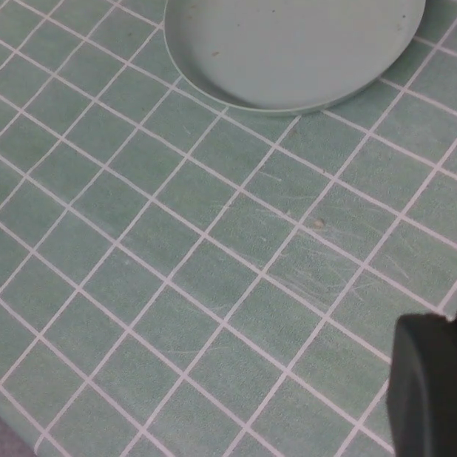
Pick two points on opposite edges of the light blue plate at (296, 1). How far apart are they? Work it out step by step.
Actual size ≈ 18.8 cm
Opposite edges: (165, 19), (420, 19)
Size in pixels = 420 - 165 = 255 px
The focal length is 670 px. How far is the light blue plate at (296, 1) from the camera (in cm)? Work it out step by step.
Depth = focal length × actual size / size in pixels = 670 × 18.8 / 255 = 49.4 cm
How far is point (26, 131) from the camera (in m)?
0.536
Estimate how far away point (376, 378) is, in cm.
38.2
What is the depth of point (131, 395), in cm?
41.8
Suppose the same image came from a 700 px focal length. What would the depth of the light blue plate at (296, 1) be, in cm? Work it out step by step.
Depth = focal length × actual size / size in pixels = 700 × 18.8 / 255 = 51.6 cm
